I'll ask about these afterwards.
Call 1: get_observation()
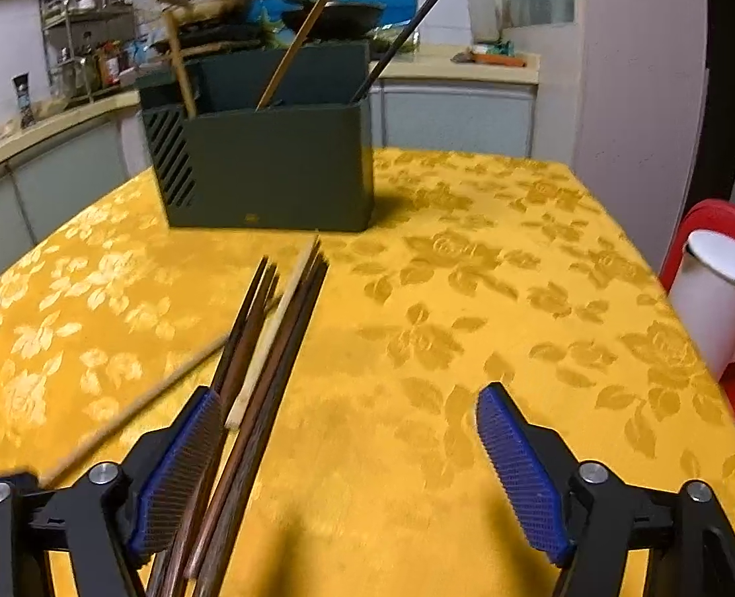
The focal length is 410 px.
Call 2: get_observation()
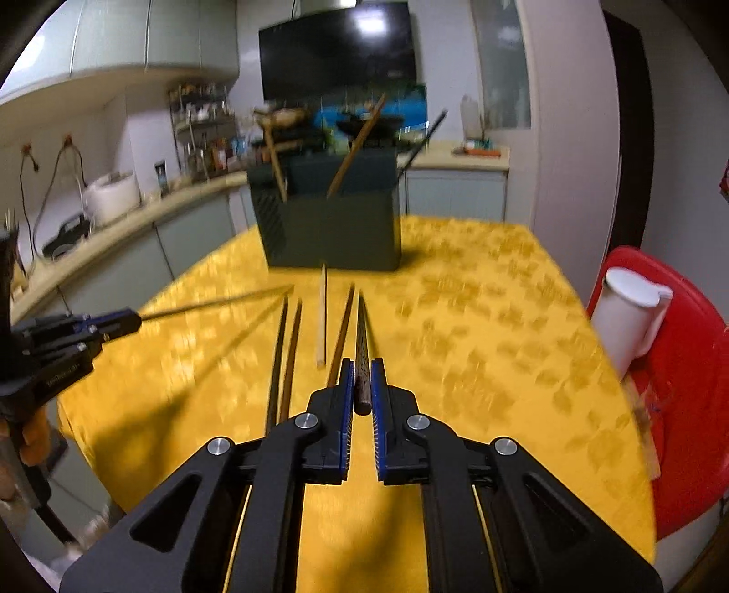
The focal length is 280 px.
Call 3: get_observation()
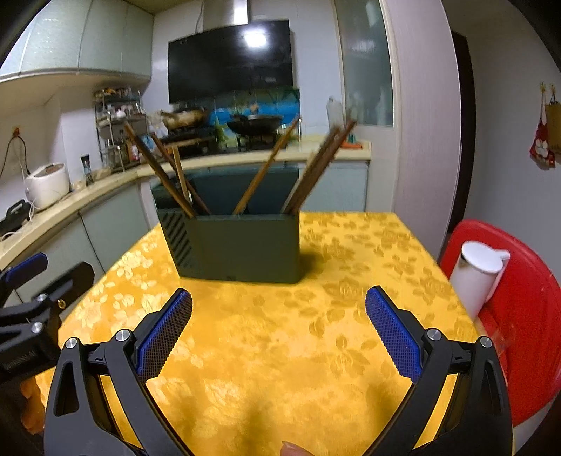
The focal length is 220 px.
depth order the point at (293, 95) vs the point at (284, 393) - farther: the point at (293, 95)
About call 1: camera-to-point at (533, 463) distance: 3.2 inches
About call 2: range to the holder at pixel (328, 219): 14.3 inches
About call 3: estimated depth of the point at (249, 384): 7.1 inches
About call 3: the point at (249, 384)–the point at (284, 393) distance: 1.5 inches
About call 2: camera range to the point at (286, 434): 2.6 inches
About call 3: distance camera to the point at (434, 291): 10.4 inches
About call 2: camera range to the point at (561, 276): 13.6 inches
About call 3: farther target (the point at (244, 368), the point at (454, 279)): the point at (454, 279)
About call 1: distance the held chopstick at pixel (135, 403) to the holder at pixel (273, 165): 8.7 inches
